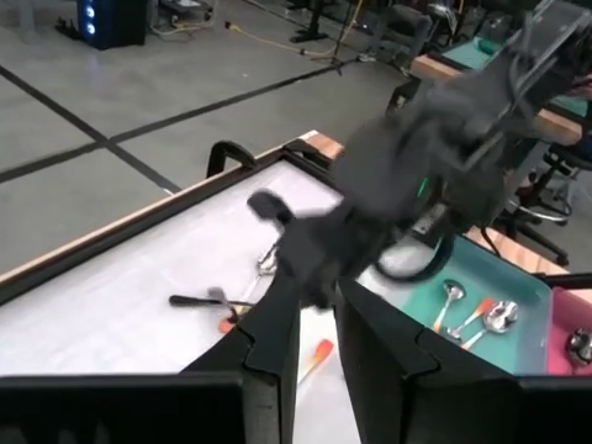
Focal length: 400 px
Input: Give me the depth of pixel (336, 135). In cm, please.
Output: 294.6
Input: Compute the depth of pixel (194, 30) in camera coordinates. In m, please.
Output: 3.876
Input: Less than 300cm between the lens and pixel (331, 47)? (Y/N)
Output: N
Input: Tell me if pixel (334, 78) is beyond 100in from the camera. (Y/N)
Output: Y
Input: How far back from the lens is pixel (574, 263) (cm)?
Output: 240.8
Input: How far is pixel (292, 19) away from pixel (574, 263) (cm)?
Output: 419.7
